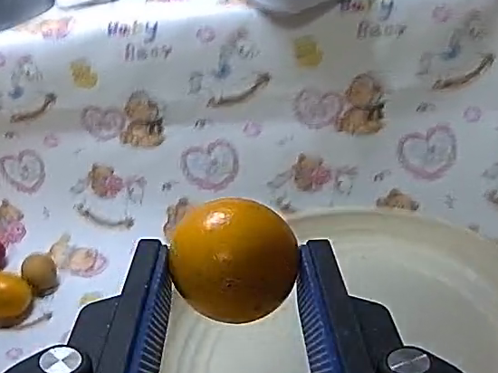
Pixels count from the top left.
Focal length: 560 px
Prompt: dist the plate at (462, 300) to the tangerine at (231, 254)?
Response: About 206 millimetres

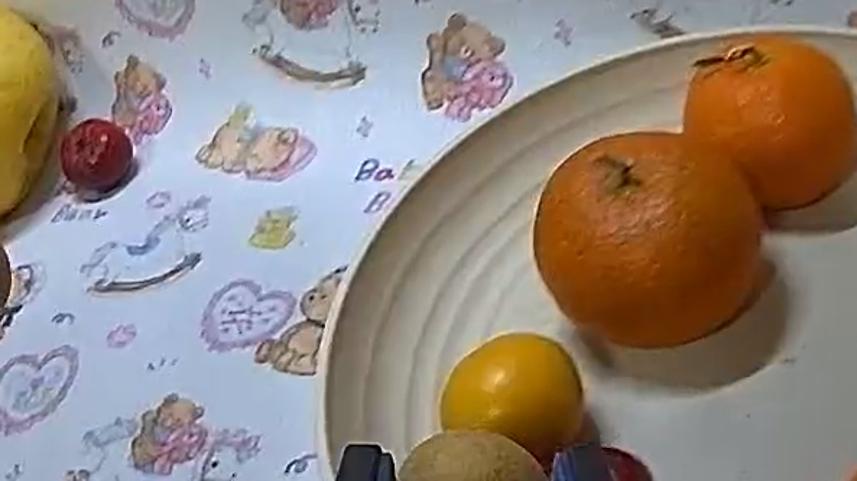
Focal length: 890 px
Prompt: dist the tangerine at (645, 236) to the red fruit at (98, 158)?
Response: About 212 millimetres

